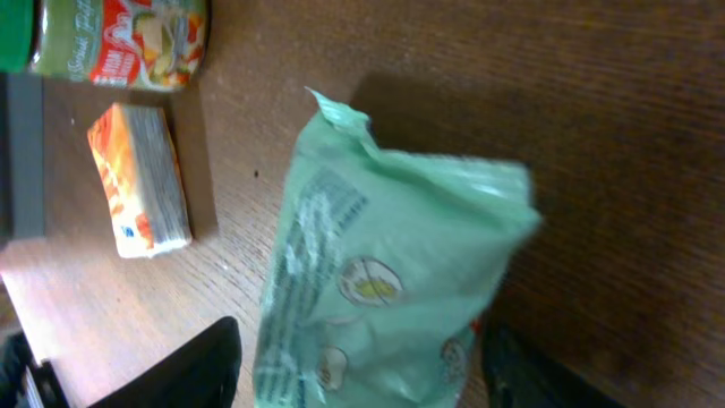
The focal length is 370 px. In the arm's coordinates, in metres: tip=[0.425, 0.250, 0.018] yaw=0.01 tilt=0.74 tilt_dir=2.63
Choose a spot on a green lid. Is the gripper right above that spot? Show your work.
Green lid: pixel (18, 43)
Spot straight below the gripper: (358, 338)
Error right in the image ≈ -0.115 m
Error up in the image ≈ 0.086 m
Image right, in the arm's axes = (cos(yaw), sin(yaw)) = (cos(0.01), sin(0.01)) = (1.000, 0.010)
Image up, in the arm's axes = (-sin(yaw), cos(yaw)) = (-0.010, 1.000)
Move = error right × image right + error up × image up = -0.115 × (1.000, 0.010) + 0.086 × (-0.010, 1.000) = (-0.116, 0.085) m
Target = tip + move = (0.425, 0.250) + (-0.116, 0.085) = (0.309, 0.335) m
Length of the move = √((-0.116)² + 0.085²) = 0.144 m
Lined up (within 0.02 m)? 0.144 ≥ 0.02, so no
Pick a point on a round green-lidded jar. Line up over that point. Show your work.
Round green-lidded jar: pixel (117, 43)
Spot straight below the gripper: (358, 338)
Error right in the image ≈ -0.108 m
Error up in the image ≈ 0.092 m
Image right, in the arm's axes = (cos(yaw), sin(yaw)) = (cos(0.01), sin(0.01)) = (1.000, 0.010)
Image up, in the arm's axes = (-sin(yaw), cos(yaw)) = (-0.010, 1.000)
Move = error right × image right + error up × image up = -0.108 × (1.000, 0.010) + 0.092 × (-0.010, 1.000) = (-0.109, 0.091) m
Target = tip + move = (0.425, 0.250) + (-0.109, 0.091) = (0.316, 0.341) m
Length of the move = √((-0.109)² + 0.091²) = 0.142 m
Lined up to begin with (within 0.02 m)? 0.142 ≥ 0.02, so no
